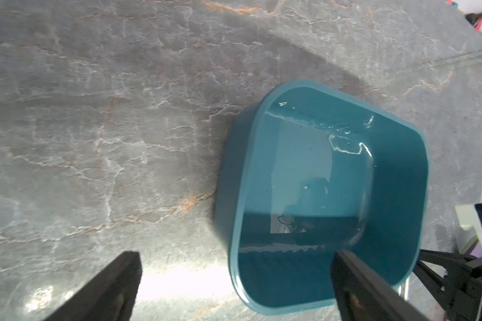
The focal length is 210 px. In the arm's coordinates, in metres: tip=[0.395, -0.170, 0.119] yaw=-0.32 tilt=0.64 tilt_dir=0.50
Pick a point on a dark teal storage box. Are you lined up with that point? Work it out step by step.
Dark teal storage box: pixel (319, 200)
Spot straight below the gripper: (179, 202)
Offset right in the image ≈ 0.170 m
Offset up in the image ≈ -0.020 m
Image right, in the arm's axes = (cos(yaw), sin(yaw)) = (cos(-0.32), sin(-0.32)) = (0.949, -0.315)
Image up, in the arm's axes = (-sin(yaw), cos(yaw)) = (0.315, 0.949)
Move = offset right × image right + offset up × image up = 0.170 × (0.949, -0.315) + (-0.020) × (0.315, 0.949) = (0.155, -0.073) m
Goal = tip + move = (0.395, -0.170) + (0.155, -0.073) = (0.550, -0.243) m
Distance to move = √(0.155² + (-0.073)²) = 0.171 m
Lined up (within 0.02 m)? 0.171 ≥ 0.02, so no
